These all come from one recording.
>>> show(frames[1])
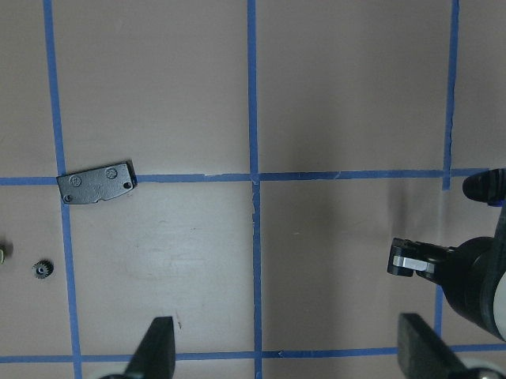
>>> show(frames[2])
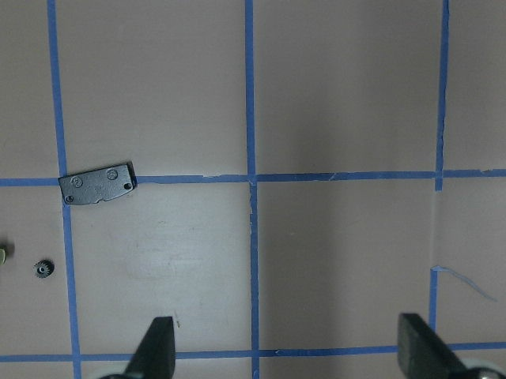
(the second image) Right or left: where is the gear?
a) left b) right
a
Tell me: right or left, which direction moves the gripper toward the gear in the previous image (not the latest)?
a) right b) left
b
